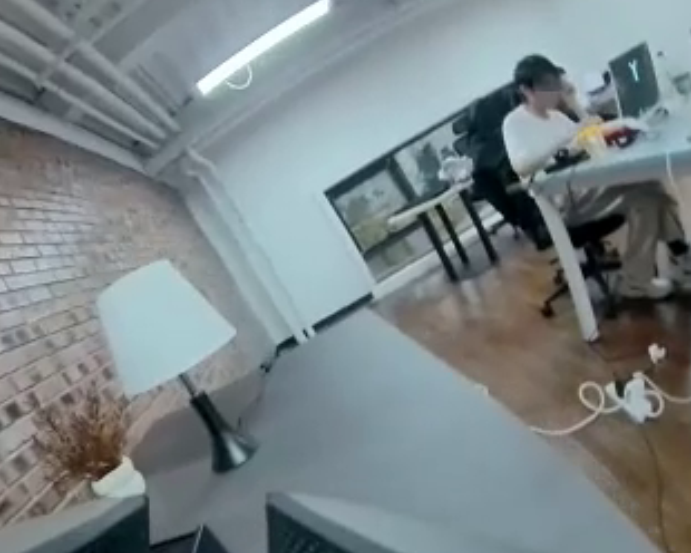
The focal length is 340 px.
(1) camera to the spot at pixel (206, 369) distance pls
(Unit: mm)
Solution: 1777 mm
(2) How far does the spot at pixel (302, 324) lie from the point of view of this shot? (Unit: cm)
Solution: 377.0 cm
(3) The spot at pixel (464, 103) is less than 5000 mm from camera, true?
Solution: yes
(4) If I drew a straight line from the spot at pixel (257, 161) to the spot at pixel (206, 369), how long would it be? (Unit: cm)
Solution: 251.7 cm
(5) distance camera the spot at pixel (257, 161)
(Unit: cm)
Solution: 354.1 cm
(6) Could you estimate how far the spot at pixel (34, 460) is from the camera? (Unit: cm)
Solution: 49.6 cm
